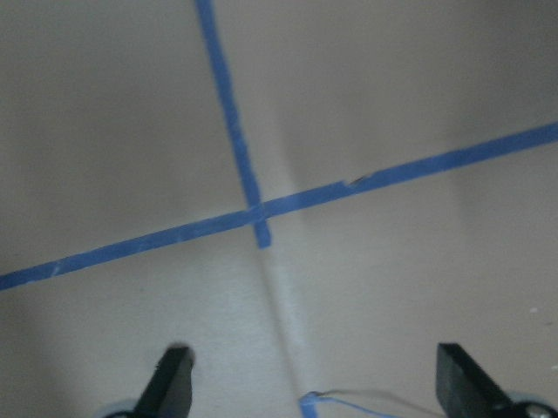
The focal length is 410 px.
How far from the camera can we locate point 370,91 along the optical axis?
0.749 feet

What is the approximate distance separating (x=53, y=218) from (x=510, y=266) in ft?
0.933

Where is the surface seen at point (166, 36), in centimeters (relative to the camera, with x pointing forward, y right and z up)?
(23.5, -6.6, 10.0)

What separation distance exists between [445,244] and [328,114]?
10.3 centimetres

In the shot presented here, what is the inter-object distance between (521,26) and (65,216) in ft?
0.952

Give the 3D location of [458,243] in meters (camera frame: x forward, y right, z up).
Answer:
(0.238, 0.104, -0.020)

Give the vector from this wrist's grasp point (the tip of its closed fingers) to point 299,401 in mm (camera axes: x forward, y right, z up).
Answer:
(106, 0, -68)

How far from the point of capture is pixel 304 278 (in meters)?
0.251

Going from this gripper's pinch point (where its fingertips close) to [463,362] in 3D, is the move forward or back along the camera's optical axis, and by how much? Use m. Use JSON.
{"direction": "back", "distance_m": 0.032}

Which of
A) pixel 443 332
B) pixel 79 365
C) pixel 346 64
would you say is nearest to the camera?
pixel 346 64

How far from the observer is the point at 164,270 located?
26.0 cm

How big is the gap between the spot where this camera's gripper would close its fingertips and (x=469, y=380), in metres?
0.061

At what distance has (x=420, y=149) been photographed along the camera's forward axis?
231 mm

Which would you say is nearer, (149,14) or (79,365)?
(149,14)

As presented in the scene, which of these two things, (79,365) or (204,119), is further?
(79,365)

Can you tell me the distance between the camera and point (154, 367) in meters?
0.273

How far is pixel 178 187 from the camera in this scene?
0.820 feet

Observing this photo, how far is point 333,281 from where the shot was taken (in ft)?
0.819

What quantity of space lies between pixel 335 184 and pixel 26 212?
20.0 centimetres

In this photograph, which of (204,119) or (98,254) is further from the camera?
(98,254)

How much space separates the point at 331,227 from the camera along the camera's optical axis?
24.4 cm

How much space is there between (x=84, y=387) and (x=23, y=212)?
0.127m

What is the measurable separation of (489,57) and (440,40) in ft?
0.091

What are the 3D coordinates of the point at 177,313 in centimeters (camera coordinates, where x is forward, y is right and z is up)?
(26.4, -6.7, -6.8)

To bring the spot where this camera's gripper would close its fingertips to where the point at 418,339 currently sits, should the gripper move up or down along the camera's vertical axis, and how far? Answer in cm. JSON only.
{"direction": "down", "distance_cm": 2.3}

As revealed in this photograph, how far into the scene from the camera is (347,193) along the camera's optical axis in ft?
0.786

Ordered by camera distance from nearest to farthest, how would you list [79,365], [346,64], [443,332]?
[346,64], [443,332], [79,365]
